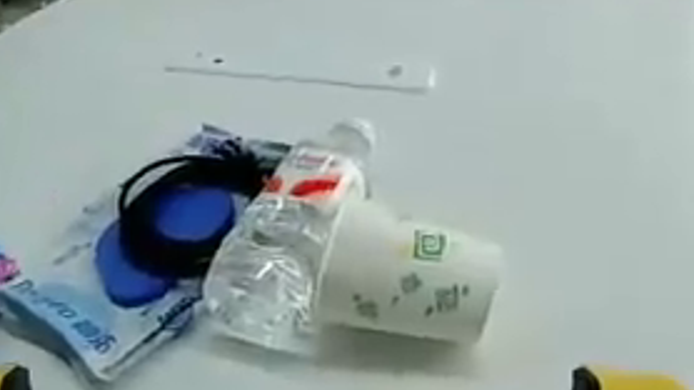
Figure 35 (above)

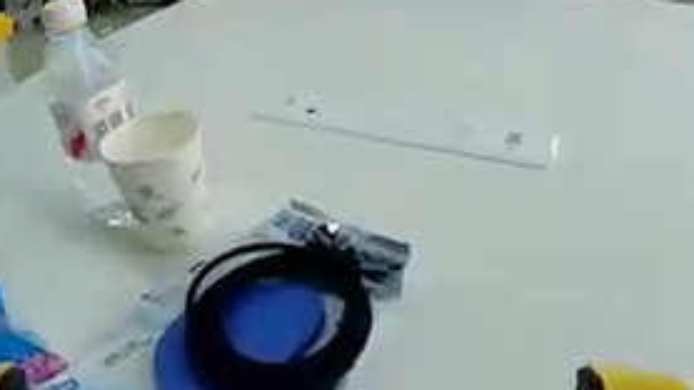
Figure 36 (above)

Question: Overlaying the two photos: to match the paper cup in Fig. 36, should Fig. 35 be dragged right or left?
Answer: left

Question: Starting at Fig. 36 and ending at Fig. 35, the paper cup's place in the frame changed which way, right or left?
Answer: right

